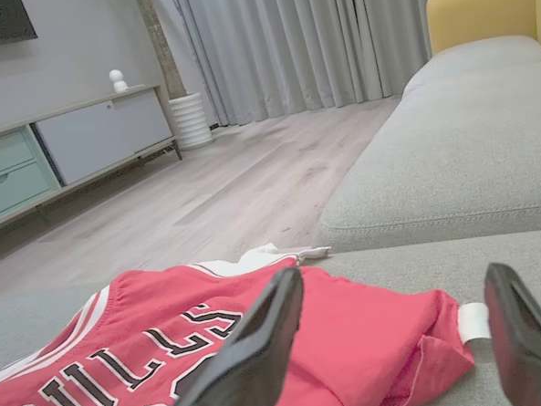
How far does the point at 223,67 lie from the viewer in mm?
4004

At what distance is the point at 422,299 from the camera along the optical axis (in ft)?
0.872

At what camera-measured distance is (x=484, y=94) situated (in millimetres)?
967

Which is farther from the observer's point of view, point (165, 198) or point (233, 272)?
point (165, 198)

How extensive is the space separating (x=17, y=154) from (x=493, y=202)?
224.4cm

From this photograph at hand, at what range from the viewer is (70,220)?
8.206 ft

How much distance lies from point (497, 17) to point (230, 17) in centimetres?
218.0

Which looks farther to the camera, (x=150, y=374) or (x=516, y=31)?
(x=516, y=31)

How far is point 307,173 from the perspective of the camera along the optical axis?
2.103 m

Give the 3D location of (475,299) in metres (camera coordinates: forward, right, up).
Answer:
(0.287, 0.140, -0.067)

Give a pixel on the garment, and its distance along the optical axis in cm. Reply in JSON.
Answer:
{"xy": [103, 391], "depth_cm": 31.6}

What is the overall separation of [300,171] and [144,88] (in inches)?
51.50

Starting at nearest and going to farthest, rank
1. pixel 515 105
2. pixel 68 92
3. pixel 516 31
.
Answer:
pixel 515 105, pixel 516 31, pixel 68 92

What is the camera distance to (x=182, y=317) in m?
0.366

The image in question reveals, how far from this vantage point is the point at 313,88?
12.384 feet

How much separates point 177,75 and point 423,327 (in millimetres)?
3448

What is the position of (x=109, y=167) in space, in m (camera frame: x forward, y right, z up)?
(2.684, -0.824, 0.178)

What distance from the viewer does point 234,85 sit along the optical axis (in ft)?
13.208
